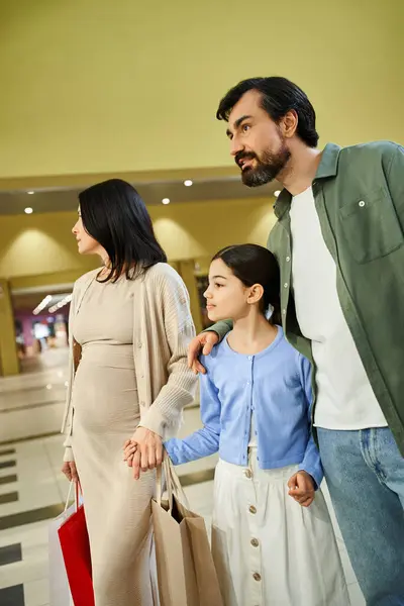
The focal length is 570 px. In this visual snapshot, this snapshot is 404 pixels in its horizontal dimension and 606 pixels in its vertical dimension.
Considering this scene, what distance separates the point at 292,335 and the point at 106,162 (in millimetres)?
5268

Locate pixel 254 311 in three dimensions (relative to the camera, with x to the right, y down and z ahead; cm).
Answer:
(14, 2, 156)

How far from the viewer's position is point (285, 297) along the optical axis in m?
1.42

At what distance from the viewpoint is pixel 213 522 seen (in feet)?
5.05

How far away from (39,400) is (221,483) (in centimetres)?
911

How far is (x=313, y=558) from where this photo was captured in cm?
144

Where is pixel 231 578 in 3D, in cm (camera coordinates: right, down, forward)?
(8, 72, 147)

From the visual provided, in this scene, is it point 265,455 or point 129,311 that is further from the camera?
point 129,311

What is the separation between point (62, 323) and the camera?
2814 centimetres

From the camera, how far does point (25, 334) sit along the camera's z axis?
2614 cm

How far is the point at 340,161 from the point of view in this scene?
4.55 ft

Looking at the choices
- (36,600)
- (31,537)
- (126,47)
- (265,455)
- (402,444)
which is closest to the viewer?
(402,444)

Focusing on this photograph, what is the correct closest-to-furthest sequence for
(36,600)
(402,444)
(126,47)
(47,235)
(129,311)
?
(402,444) < (129,311) < (36,600) < (126,47) < (47,235)

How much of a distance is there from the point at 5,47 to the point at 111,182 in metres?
4.90

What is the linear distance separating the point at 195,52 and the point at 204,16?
0.38 m

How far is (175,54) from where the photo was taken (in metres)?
6.27

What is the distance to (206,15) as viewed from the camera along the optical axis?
624 cm

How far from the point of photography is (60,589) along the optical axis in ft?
6.02

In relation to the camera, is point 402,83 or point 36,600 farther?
point 402,83

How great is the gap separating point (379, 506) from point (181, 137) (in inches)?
224

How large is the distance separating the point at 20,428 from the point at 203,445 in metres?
6.10

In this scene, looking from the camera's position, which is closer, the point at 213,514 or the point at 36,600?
the point at 213,514

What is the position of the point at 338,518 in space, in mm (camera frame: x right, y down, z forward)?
(355, 559, 1468)
